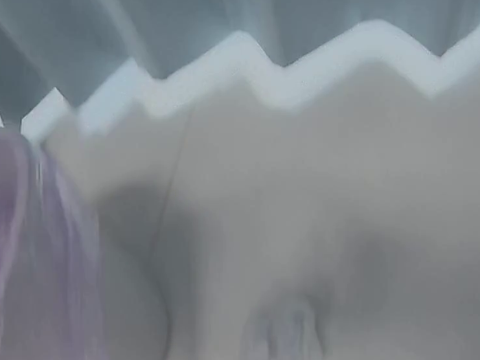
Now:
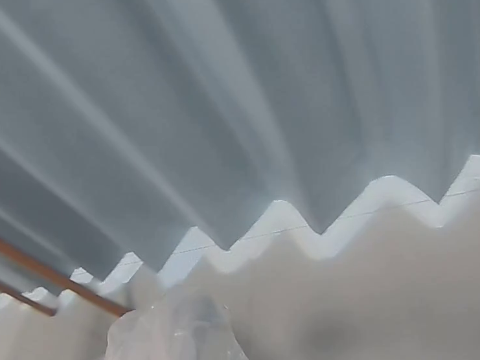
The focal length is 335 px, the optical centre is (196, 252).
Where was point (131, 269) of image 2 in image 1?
[54, 112]
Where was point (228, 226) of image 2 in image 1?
[173, 57]
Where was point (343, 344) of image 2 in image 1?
[291, 202]
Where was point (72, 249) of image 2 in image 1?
out of view
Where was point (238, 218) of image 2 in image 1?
[186, 49]
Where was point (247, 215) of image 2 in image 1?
[195, 45]
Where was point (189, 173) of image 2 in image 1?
out of view
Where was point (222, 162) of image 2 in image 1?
out of view
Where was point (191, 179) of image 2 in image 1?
out of view
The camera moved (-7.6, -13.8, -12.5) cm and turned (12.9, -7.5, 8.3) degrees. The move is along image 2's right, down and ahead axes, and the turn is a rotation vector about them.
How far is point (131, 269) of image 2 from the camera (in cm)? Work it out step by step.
Same point in image 1: (54, 112)
Lens distortion: too large to triangulate
Estimated depth ≈ 87.7 cm
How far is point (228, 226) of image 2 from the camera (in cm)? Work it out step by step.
Same point in image 1: (173, 57)
Lens distortion: too large to triangulate
Estimated depth ≈ 64.6 cm
